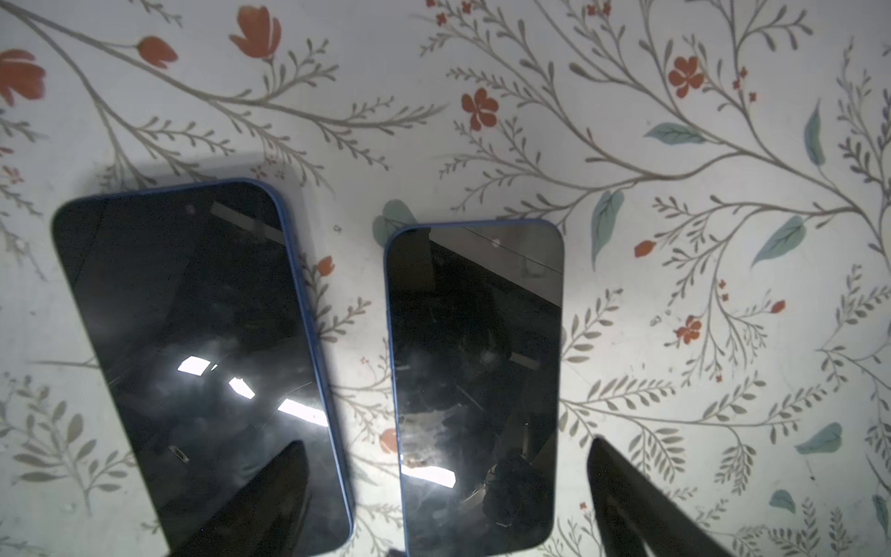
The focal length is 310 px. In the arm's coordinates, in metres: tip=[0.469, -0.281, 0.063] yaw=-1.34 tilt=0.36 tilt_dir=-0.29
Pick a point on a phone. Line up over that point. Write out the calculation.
Phone: at (184, 275)
Where the gripper would land: (430, 396)
Offset right in the picture ≈ -0.085 m
Offset up in the picture ≈ 0.049 m
Picture right, in the arm's axes = (cos(yaw), sin(yaw)) = (cos(-1.34), sin(-1.34)) = (0.229, -0.973)
Picture up, in the arm's axes = (-sin(yaw), cos(yaw)) = (0.973, 0.229)
Move = offset right × picture right + offset up × picture up = -0.085 × (0.229, -0.973) + 0.049 × (0.973, 0.229) = (0.028, 0.094) m
New position = tip + move = (0.469, -0.281) + (0.028, 0.094) = (0.497, -0.187) m
Distance to move = √(0.028² + 0.094²) = 0.098 m
Lined up before moving (within 0.02 m)? 0.098 ≥ 0.02, so no
